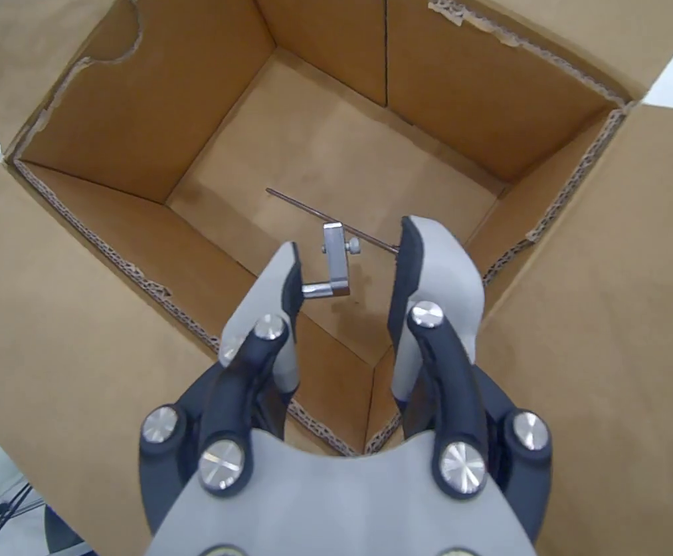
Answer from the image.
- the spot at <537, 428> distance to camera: 7.1cm.
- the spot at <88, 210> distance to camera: 20.9cm.
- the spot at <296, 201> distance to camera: 31.6cm.
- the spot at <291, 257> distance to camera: 11.1cm.
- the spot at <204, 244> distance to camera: 31.2cm.
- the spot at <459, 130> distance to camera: 25.5cm.
